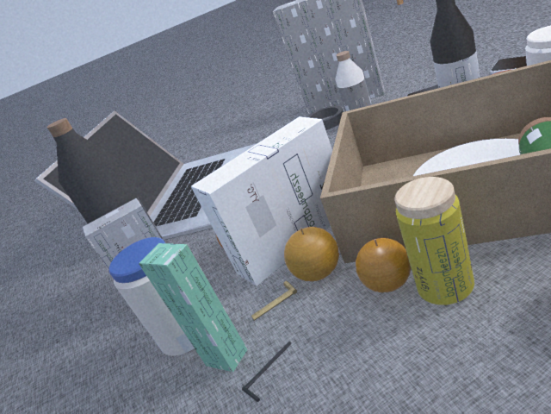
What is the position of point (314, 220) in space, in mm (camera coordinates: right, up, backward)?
(65, -22, -775)

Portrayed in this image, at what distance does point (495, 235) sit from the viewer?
61.6 centimetres

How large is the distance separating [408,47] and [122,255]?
1.220 metres

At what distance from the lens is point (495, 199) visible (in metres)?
0.586

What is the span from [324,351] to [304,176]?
0.282 metres

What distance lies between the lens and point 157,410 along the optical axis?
23.54 inches

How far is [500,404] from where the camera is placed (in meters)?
0.437

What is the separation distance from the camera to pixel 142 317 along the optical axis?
0.632m

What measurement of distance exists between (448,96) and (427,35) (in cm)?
83.5

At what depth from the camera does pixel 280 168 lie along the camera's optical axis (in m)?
0.712

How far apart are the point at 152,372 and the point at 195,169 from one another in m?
0.645

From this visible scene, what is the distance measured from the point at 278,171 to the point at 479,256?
0.311m

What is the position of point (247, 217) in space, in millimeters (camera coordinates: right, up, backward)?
(-41, -16, -697)

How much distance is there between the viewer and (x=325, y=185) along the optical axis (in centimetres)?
67.1

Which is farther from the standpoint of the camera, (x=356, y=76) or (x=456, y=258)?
(x=356, y=76)

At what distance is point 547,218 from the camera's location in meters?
0.584

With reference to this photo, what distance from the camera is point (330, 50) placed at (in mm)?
1184

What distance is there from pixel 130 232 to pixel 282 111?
2.562 ft

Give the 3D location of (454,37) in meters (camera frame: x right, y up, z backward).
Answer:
(0.309, 0.293, -0.791)
